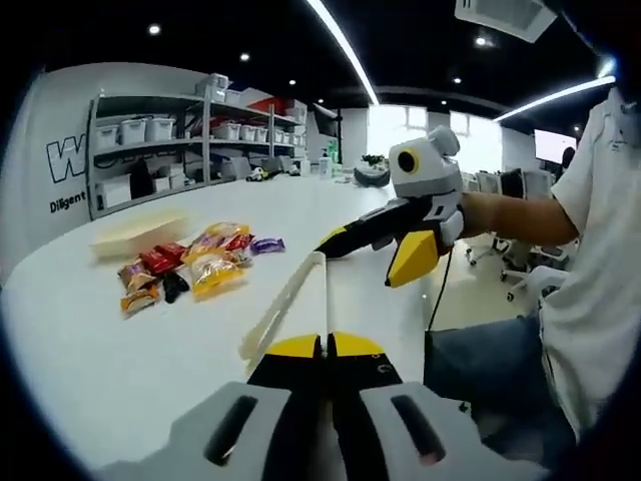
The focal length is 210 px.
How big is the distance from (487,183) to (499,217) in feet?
6.96

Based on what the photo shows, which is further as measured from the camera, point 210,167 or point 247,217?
point 210,167

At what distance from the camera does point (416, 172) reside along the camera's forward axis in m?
0.20

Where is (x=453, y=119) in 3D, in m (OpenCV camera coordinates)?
(3.102, -2.911, 3.788)

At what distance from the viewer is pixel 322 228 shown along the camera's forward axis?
349mm

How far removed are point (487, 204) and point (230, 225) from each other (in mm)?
374

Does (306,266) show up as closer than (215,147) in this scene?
Yes

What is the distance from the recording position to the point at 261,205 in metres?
0.54

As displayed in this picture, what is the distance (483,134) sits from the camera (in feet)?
11.62

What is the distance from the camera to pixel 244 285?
18.8 centimetres

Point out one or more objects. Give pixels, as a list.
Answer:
- desk (110,351)

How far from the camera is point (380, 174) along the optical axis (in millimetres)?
925

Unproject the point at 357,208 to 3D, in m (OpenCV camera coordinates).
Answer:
(0.078, -0.076, 0.499)

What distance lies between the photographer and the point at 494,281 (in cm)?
156.2

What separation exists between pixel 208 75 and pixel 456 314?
3739mm

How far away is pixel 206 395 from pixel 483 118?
5.97m

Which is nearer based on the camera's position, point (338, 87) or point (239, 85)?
point (239, 85)

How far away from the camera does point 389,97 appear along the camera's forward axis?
13.446 ft
